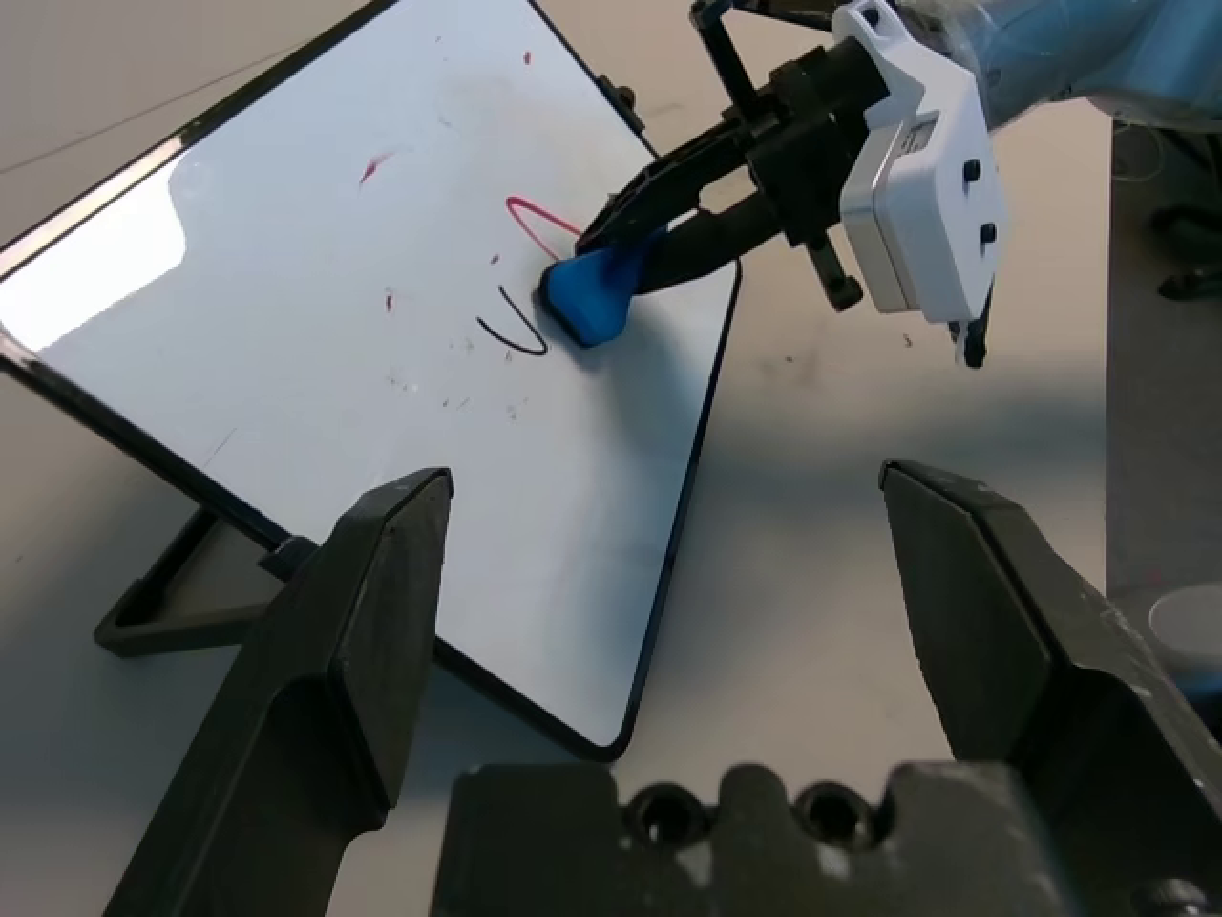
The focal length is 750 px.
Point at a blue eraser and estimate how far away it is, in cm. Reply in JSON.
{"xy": [590, 298], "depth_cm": 27.5}
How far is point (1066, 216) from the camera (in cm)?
50.4
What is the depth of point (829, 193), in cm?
25.2
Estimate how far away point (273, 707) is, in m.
0.075
